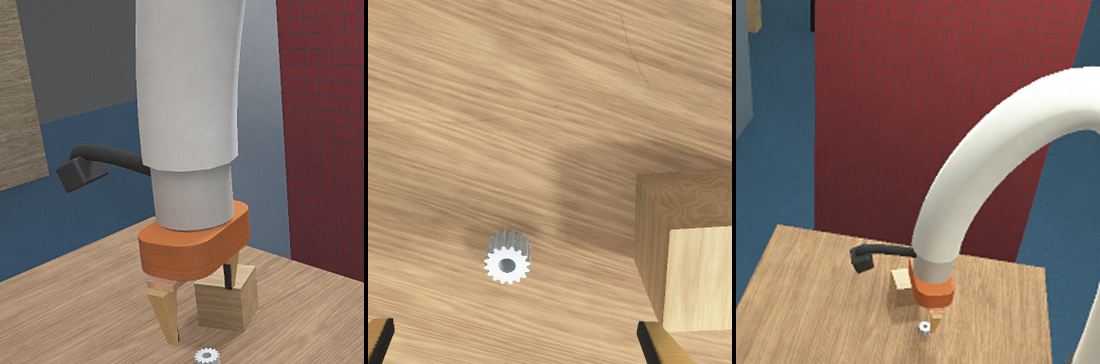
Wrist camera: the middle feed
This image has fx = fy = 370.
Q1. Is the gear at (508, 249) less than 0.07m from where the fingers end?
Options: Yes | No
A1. Yes

